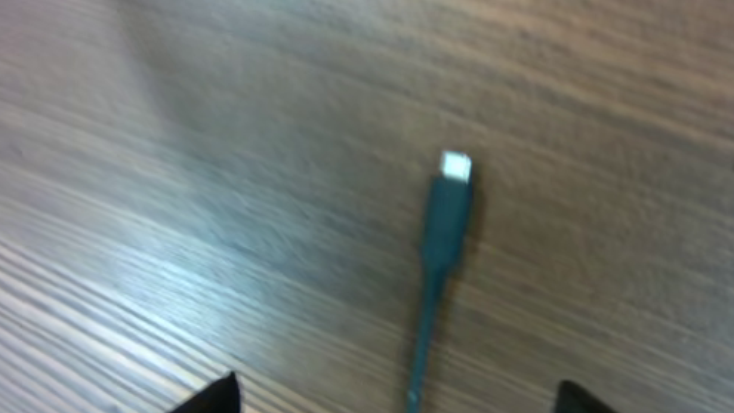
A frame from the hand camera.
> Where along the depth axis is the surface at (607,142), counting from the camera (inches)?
4.8 in from the camera.
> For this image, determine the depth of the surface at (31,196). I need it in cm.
18.6 cm from the camera.
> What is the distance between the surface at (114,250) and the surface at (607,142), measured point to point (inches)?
Around 6.6 in, point to point.
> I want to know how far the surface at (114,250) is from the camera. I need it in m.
Close to 0.179 m.
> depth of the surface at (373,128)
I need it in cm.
About 14.2 cm from the camera.
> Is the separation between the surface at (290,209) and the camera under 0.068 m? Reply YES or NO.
NO.
